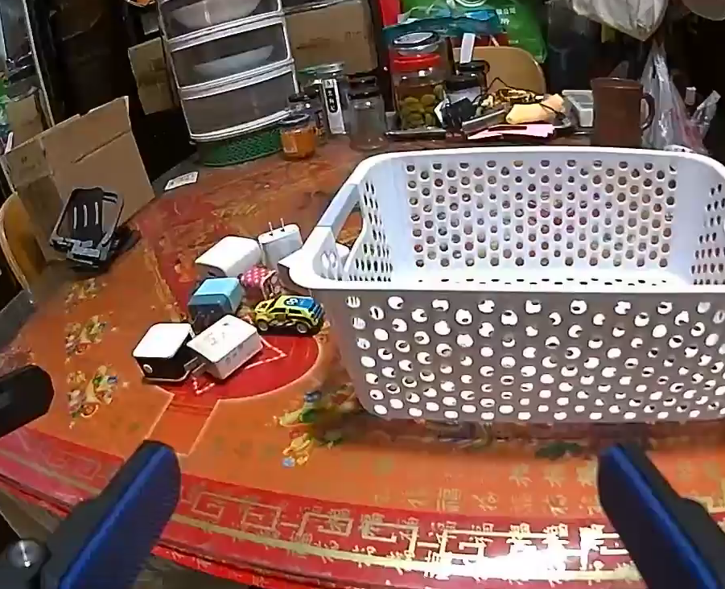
the point at 444,437 or the point at 592,254 nearer to camera
A) the point at 444,437 B) the point at 592,254
Answer:
A
the point at 18,318 or the point at 390,18 nearer to camera
A) the point at 18,318 B) the point at 390,18
Answer:
A
the point at 100,18 or the point at 457,266 nearer to camera
A) the point at 457,266 B) the point at 100,18
Answer:
A
Give the depth of the point at 419,405 relative to the camera.
A) 307mm B) 610mm
Answer:
A
